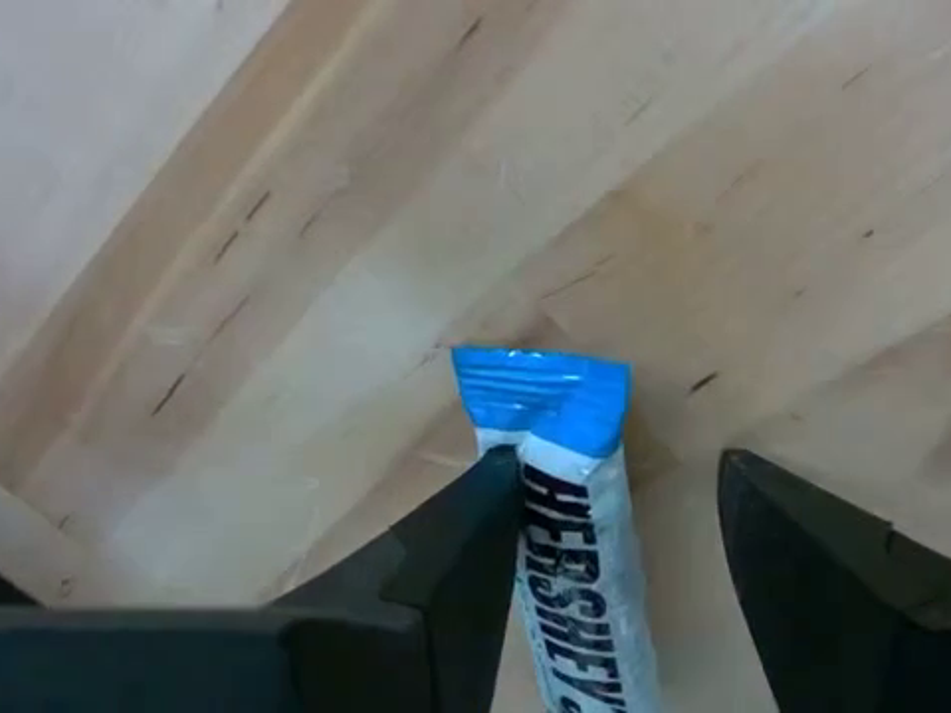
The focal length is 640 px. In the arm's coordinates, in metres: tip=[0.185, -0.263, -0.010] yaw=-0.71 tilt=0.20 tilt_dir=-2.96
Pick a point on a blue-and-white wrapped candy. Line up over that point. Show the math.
Blue-and-white wrapped candy: at (553, 519)
Spot straight below the gripper: (621, 474)
Gap right in the image ≈ -0.009 m
Gap up in the image ≈ 0.001 m
Image right, in the arm's axes = (cos(yaw), sin(yaw)) = (cos(-0.71), sin(-0.71)) = (0.758, -0.652)
Image up, in the arm's axes = (-sin(yaw), cos(yaw)) = (0.652, 0.758)
Move = gap right × image right + gap up × image up = -0.009 × (0.758, -0.652) + 0.001 × (0.652, 0.758) = (-0.006, 0.007) m
Target = tip + move = (0.185, -0.263) + (-0.006, 0.007) = (0.179, -0.256) m
Length of the move = √((-0.006)² + 0.007²) = 0.009 m
Lined up already (within 0.02 m)? 0.009 < 0.02, so yes
